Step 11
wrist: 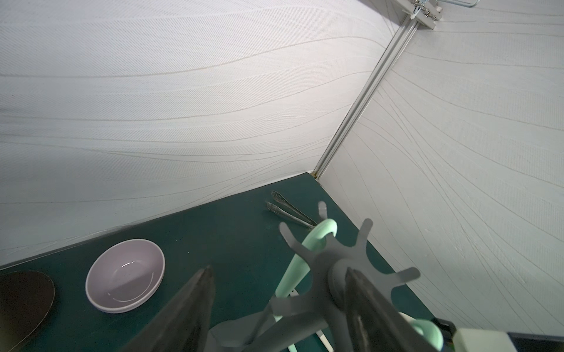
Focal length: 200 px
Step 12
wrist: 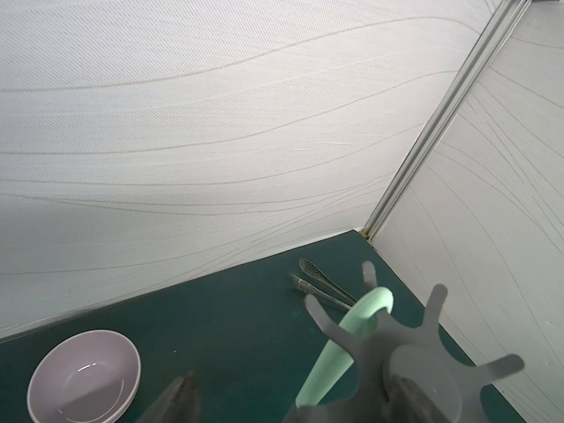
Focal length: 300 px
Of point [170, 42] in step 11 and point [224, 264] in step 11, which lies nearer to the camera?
point [170, 42] in step 11
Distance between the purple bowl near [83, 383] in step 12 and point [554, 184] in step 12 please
77.4 centimeters
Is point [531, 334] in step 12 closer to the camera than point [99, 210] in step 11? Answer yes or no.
no
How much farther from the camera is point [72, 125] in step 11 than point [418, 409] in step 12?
21.1 centimeters
